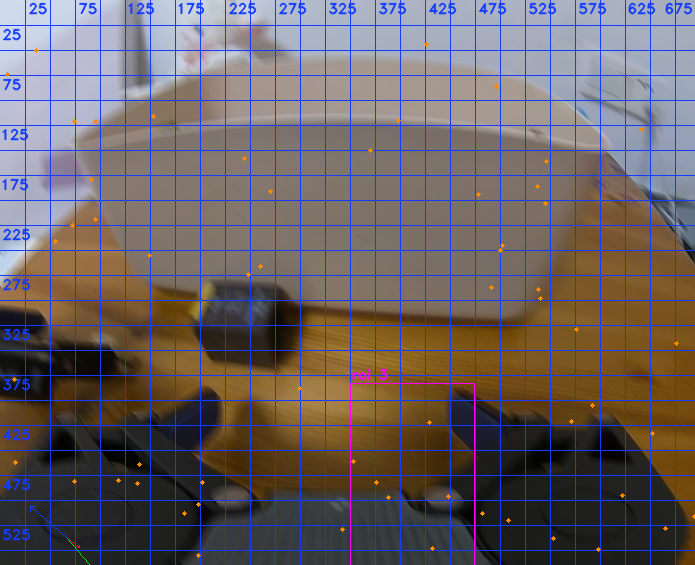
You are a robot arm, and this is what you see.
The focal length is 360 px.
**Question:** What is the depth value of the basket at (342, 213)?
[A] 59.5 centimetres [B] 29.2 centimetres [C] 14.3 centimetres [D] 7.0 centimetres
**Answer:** C

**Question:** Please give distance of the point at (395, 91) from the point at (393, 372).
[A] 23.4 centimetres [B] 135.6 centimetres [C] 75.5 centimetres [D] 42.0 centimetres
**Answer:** A

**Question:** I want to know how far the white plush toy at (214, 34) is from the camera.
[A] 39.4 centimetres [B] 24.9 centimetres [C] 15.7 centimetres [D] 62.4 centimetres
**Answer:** A

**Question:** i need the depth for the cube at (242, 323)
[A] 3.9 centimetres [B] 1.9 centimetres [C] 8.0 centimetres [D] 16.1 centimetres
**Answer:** D

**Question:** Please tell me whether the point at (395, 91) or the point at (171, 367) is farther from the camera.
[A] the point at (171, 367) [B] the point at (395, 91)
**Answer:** B

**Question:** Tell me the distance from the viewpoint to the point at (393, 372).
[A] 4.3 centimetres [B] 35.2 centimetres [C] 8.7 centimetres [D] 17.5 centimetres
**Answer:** D

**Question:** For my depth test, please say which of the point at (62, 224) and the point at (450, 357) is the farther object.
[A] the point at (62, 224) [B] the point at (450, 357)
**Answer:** A

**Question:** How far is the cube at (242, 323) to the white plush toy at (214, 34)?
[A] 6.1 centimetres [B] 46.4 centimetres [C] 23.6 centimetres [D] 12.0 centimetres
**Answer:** B

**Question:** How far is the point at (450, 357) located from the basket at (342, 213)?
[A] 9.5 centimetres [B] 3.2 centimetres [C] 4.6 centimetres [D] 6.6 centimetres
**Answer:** A

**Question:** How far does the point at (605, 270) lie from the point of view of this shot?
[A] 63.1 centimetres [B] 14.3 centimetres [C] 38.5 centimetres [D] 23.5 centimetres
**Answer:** D

